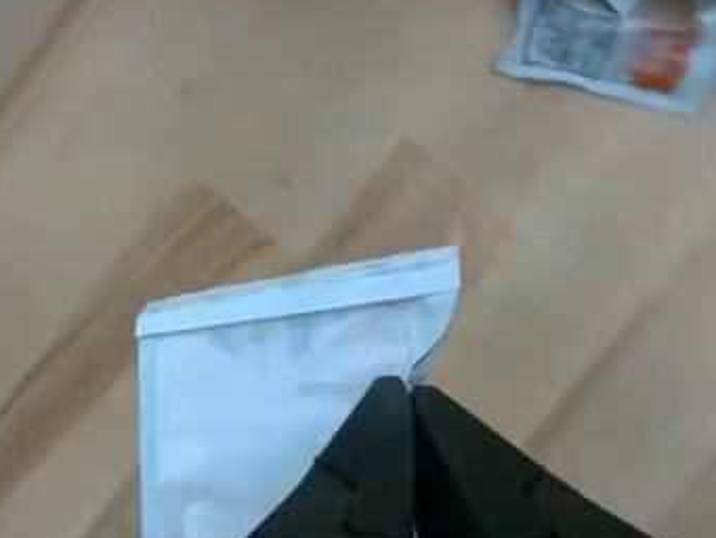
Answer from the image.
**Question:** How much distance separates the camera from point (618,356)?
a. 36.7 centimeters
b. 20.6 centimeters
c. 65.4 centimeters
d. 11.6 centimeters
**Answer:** b. 20.6 centimeters

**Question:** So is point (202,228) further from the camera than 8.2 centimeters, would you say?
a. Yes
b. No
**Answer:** a. Yes

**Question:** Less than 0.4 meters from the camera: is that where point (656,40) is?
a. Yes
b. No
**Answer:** a. Yes

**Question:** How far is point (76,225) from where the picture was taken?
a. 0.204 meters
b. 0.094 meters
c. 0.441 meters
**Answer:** a. 0.204 meters

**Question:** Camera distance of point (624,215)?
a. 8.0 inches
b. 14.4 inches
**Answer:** a. 8.0 inches

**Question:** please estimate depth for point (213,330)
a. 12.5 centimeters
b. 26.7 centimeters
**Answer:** a. 12.5 centimeters

